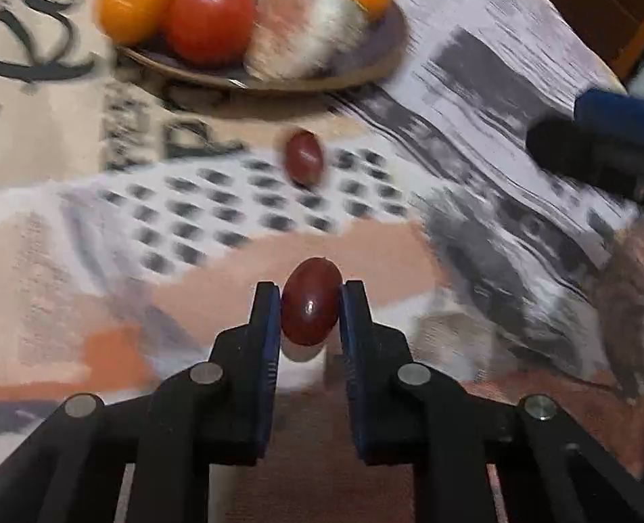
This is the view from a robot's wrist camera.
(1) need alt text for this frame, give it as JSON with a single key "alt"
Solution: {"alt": "Black gripper jaws around a small dark red oval fruit above a printed cloth, with a plate of colourful items behind"}
(2) Estimate the distance that separates the small dark red grape at (310, 312) and point (565, 191).
Solution: approx. 0.184 m
(3) Estimate the camera's range to point (380, 33).
Solution: approx. 0.231 m
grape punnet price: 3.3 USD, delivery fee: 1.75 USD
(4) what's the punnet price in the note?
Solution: The grape punnet price is 3.3 USD.
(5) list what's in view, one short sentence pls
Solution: There's a black gripper, small dark red oval fruits, a dark plate with red, orange and whitish items on it, a patterned cloth, and a dark blue and black object at the right.
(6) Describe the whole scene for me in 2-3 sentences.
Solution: A black two-jaw gripper reaches in from the bottom, with a small shiny dark red oval fruit between its tips. Another similar fruit lies further back on a cloth printed with lettering, dark spots and patches of orange, brown and grey. A dark plate holding round red and orange items and something whitish sits at the top.
